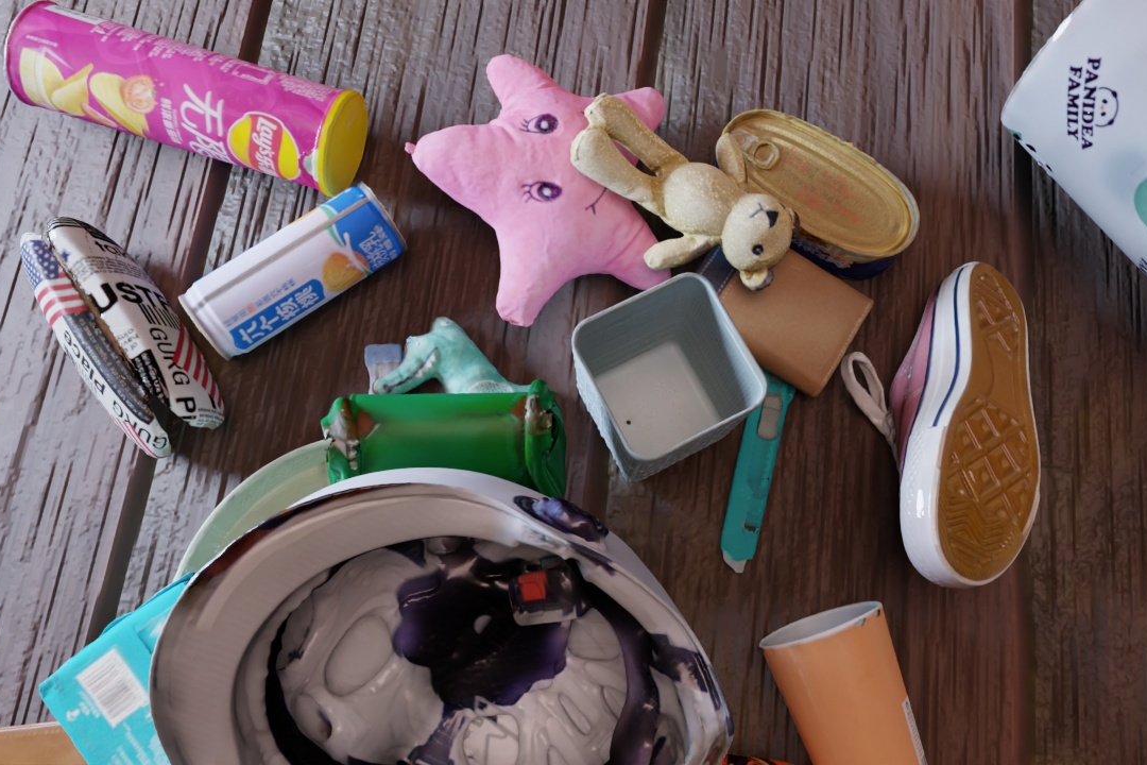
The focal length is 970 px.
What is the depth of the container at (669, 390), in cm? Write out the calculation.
Endpoints: (588, 412), (739, 333)
True span: about 10.5 cm
Span in pixels = sqrt((739 - 588)^2 + (412 - 333)^2) = 170 px
Depth = focal length * true span / span in pixels = 970 * 10.5 / 170 = 59.9 cm
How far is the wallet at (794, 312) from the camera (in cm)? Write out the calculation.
Endpoints: (700, 263), (846, 352)
True span: about 11.6 cm
Span in pixels = sqrt((846 - 700)^2 + (352 - 263)^2) = 171 px
Depth = focal length * true span / span in pixels = 970 * 11.6 / 171 = 65.8 cm
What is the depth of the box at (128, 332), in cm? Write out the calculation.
Endpoints: (29, 233), (170, 452)
True span: about 15.9 cm
Span in pixels = sqrt((170 - 29)^2 + (452 - 233)^2) = 260 px
Depth = focal length * true span / span in pixels = 970 * 15.9 / 260 = 59.3 cm
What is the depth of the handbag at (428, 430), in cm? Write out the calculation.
Endpoints: (323, 435), (565, 435)
True span: about 13.5 cm
Span in pixels = 565 - 323 = 242 px
Depth = focal length * true span / span in pixels = 970 * 13.5 / 242 = 54.1 cm
